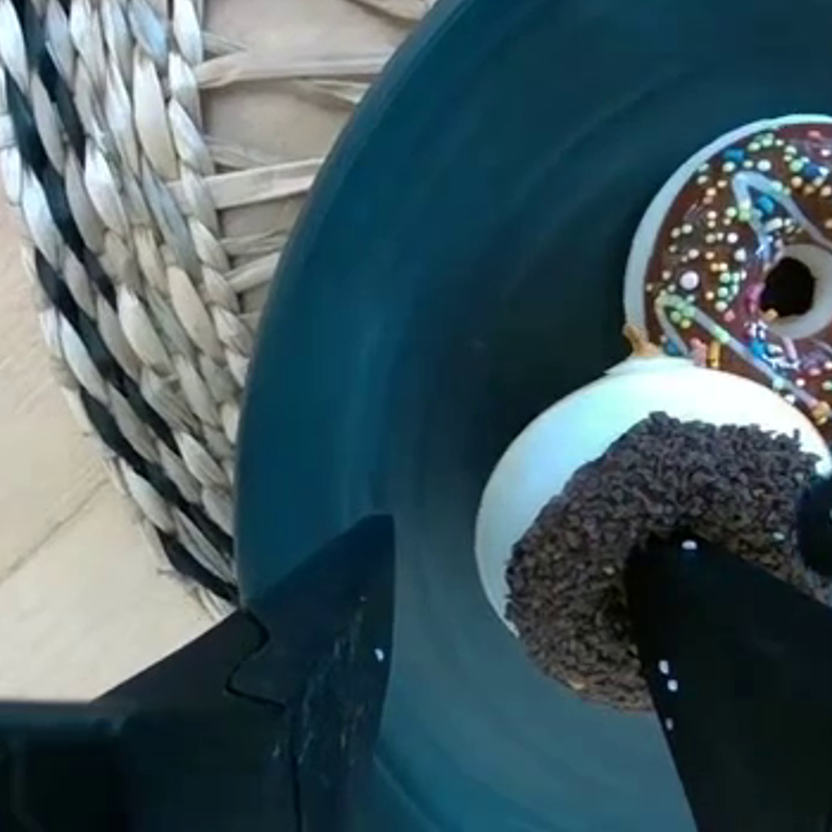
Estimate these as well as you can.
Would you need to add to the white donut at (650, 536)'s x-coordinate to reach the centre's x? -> no
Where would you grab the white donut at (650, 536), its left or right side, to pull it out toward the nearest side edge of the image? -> right
